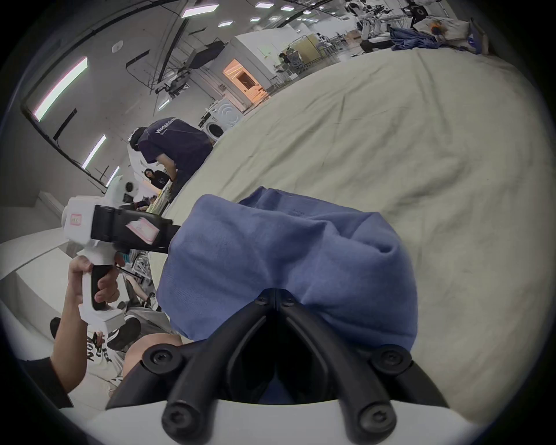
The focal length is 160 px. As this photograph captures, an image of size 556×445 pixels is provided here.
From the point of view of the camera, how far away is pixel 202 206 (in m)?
0.149

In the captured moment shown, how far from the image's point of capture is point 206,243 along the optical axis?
0.129 meters

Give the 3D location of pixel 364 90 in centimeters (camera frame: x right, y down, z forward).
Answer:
(15.7, -24.0, 20.8)

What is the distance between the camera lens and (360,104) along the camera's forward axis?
0.190 meters

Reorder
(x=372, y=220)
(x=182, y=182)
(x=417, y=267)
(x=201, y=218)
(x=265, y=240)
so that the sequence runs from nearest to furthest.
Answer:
(x=417, y=267) → (x=372, y=220) → (x=265, y=240) → (x=201, y=218) → (x=182, y=182)

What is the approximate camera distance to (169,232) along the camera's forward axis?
0.179 m

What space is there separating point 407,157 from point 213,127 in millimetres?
3347

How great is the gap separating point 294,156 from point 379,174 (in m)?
0.129

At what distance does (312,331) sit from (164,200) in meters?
1.934

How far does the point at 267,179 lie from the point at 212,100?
8532mm

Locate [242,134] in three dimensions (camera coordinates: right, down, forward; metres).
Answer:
(-0.142, -0.354, 0.592)

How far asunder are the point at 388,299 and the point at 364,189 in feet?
0.291

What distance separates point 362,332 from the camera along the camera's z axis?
6.6 cm

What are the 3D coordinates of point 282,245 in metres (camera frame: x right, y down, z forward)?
(0.003, 0.016, 0.113)

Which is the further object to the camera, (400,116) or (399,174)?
(400,116)

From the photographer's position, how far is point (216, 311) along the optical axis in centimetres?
11.5

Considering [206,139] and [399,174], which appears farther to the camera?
[206,139]

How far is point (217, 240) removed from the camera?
0.127 m

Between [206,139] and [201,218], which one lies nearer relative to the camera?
[201,218]

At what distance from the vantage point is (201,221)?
141 millimetres

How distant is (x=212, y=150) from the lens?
1.056 meters

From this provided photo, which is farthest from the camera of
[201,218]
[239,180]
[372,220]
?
[239,180]

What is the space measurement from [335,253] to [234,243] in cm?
7.5
